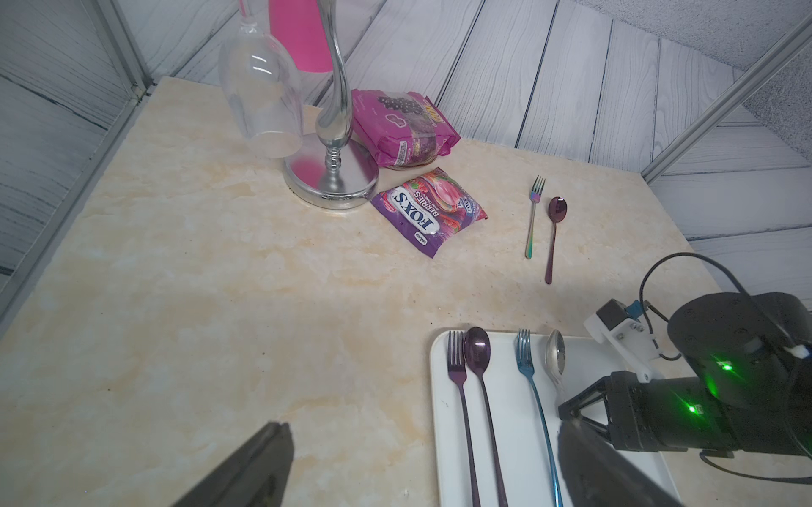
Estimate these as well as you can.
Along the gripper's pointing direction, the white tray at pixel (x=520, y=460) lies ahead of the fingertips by 12.5cm.
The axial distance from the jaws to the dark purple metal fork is 18.0cm.
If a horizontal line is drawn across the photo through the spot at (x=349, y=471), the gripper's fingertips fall above it.
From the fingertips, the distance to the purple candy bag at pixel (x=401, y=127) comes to 42.7cm.
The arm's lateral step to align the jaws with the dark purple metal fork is 5.5cm right.
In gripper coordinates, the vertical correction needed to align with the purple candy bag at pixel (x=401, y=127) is 6.4cm up.
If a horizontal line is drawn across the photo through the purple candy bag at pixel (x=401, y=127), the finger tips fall below it.
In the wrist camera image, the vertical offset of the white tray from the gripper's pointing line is 23.6cm down.
